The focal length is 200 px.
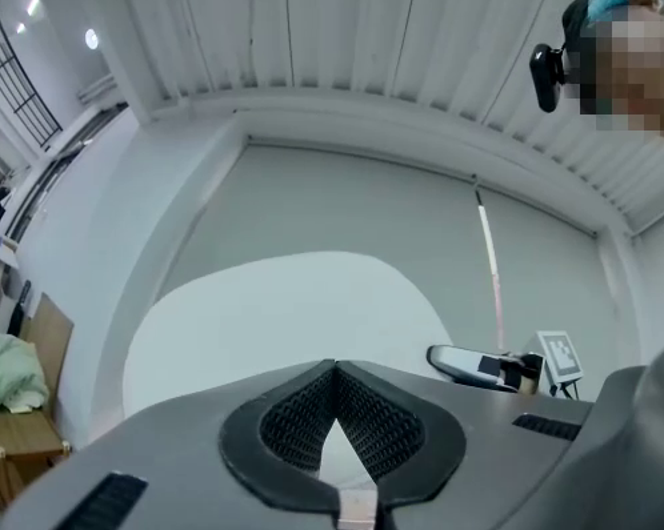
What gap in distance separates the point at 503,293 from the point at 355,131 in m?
1.306

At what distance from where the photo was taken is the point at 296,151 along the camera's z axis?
123.9 cm

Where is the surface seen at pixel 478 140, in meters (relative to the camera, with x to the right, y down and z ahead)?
(0.966, -0.822, 1.032)

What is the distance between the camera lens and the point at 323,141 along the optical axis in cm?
124.9

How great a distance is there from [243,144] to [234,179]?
350mm

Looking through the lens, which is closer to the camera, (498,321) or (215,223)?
(498,321)

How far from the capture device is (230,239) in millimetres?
946

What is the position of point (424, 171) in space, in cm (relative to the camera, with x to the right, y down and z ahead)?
(62.1, -62.9, 120.6)

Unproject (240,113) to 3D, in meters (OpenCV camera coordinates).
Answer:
(-0.645, -1.078, 1.151)

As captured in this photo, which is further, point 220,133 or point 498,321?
point 220,133

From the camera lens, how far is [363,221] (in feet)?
3.310

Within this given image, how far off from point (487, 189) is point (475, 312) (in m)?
0.945

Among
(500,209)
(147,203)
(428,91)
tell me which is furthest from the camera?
(500,209)

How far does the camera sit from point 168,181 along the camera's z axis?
0.857 metres

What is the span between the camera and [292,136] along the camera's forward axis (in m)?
1.245

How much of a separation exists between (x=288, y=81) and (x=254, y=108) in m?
0.311

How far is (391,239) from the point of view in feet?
3.195

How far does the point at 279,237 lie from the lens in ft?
3.135

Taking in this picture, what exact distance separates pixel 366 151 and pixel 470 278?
3.306 ft

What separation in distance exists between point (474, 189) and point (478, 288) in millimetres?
736

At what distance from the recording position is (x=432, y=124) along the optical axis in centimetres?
104.3

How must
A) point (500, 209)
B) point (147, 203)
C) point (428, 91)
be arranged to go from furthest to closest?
1. point (500, 209)
2. point (428, 91)
3. point (147, 203)
